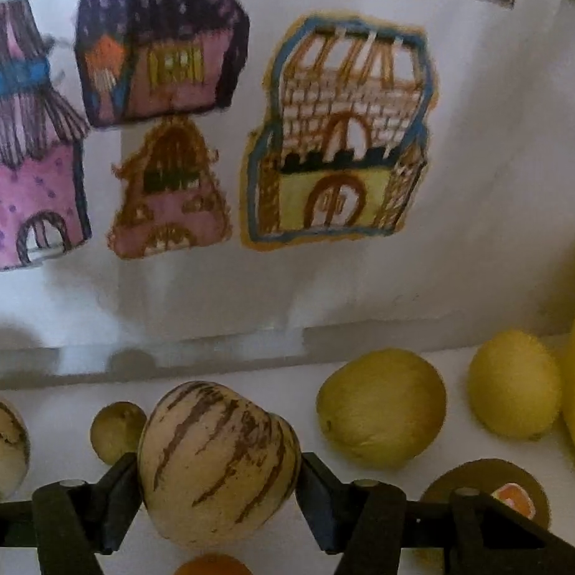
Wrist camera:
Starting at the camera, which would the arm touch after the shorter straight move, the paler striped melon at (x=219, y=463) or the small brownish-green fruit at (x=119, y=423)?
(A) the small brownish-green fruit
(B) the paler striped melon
B
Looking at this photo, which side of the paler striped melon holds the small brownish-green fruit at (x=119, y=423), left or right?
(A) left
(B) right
A
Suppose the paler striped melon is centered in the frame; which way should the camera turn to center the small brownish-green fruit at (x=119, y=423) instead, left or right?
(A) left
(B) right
A
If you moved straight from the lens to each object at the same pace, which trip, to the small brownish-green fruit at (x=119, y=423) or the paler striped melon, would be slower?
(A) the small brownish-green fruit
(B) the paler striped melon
A
